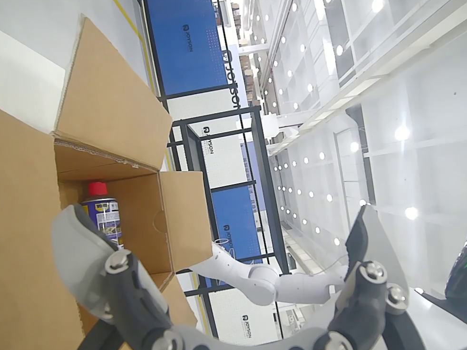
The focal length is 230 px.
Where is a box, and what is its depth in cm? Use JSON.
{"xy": [20, 324], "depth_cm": 12.8}
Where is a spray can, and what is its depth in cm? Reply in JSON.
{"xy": [101, 207], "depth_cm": 42.6}
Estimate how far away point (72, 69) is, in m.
0.202
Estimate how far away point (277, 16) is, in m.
4.703
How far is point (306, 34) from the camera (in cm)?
464.0
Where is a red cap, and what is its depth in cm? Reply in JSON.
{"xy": [94, 188], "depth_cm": 43.2}
